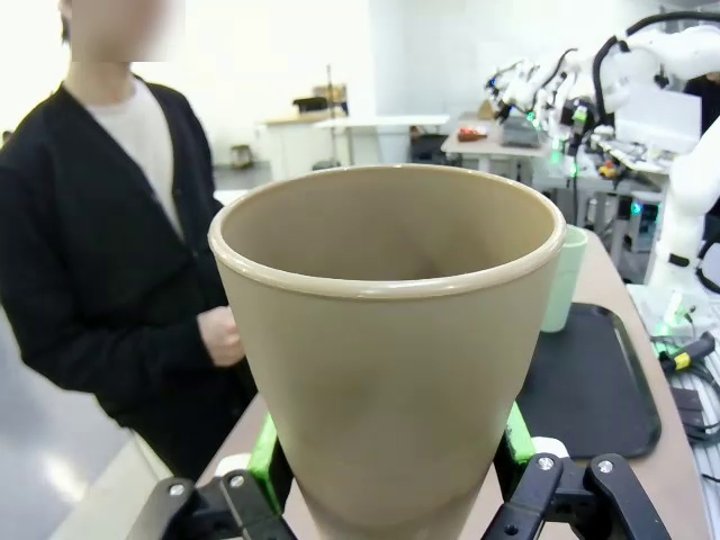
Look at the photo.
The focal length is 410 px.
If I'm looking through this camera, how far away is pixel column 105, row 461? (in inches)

53.2 inches

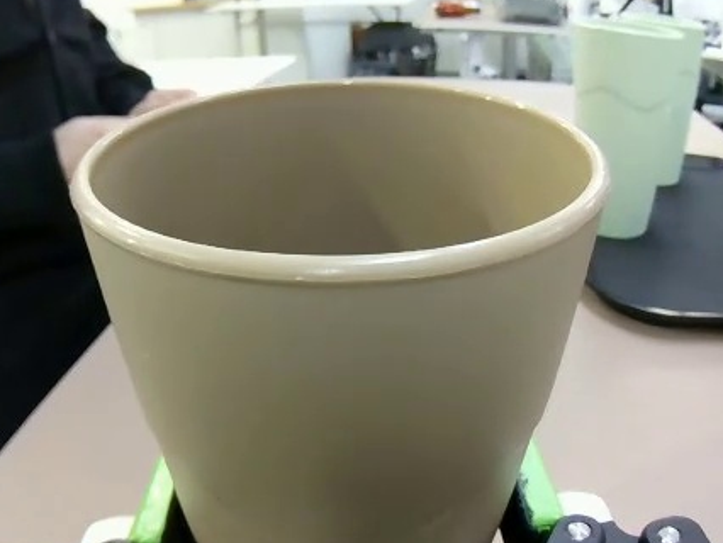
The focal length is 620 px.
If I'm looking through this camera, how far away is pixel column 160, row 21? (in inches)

153.5 inches

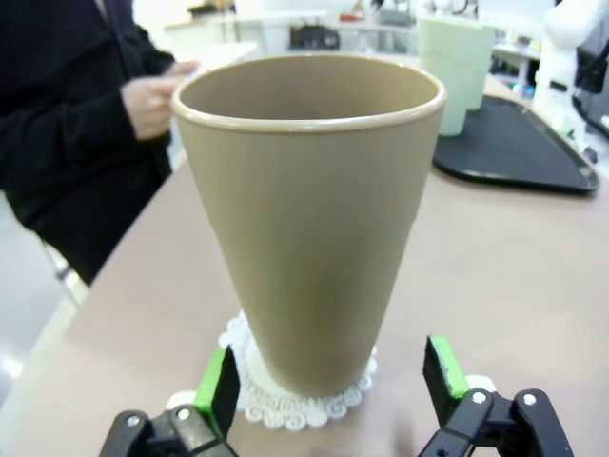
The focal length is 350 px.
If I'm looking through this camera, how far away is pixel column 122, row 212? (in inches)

19.4 inches

